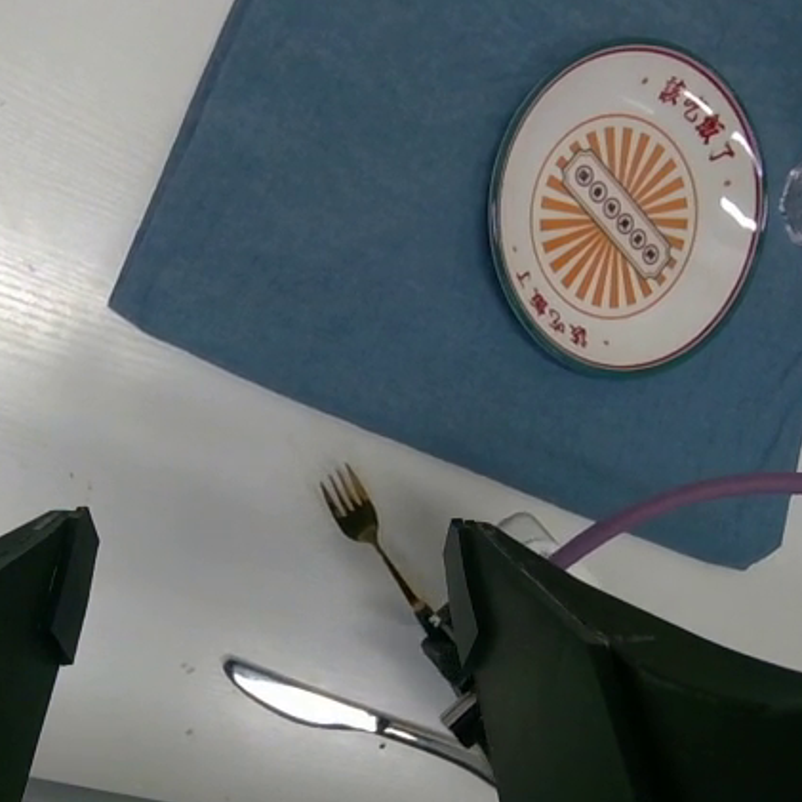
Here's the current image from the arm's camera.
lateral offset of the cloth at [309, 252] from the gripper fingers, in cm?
right: 1.2 cm
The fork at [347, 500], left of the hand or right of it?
right
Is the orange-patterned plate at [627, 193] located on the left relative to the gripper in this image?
no
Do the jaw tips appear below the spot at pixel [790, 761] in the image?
no
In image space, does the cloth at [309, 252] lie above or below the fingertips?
above
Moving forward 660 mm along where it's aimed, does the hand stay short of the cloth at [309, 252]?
no
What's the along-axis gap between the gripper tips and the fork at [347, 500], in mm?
180 mm
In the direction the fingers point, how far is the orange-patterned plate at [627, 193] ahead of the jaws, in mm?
341 mm
